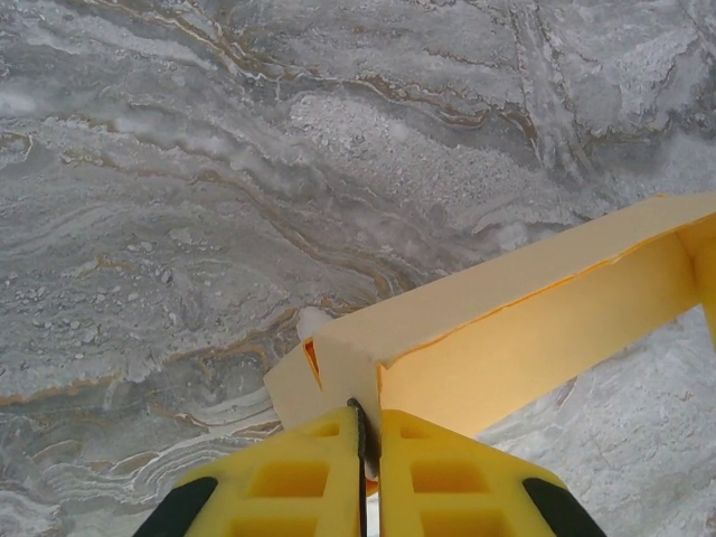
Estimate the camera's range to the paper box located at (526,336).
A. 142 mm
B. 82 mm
A. 142 mm
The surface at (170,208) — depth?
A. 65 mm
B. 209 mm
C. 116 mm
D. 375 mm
B. 209 mm
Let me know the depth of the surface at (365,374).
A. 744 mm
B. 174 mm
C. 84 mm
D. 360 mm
C. 84 mm
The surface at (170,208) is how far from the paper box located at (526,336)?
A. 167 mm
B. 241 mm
A. 167 mm
